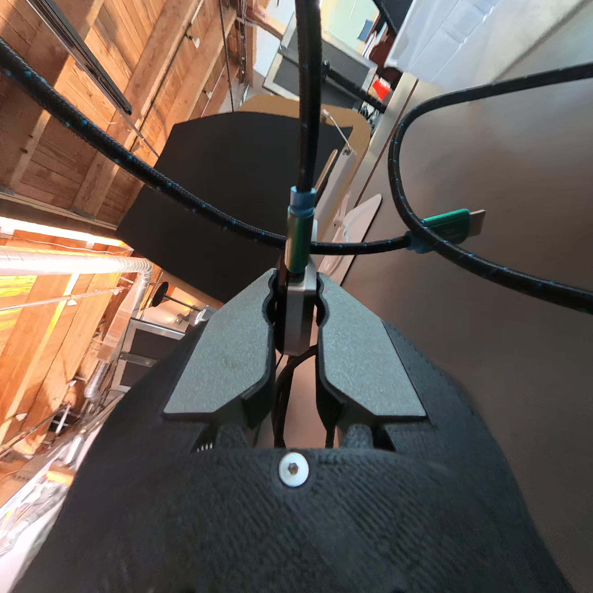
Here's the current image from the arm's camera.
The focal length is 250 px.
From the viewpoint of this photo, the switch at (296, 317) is 0.11 meters away.
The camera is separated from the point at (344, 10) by 4.65 meters.
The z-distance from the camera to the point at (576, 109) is 0.15 meters.
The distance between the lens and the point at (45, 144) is 2.75 meters.
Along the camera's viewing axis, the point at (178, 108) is 4.63 meters out.
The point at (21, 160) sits 2.31 meters from the camera.
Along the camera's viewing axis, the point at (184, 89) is 4.60 meters out.
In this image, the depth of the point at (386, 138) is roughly 0.54 meters.
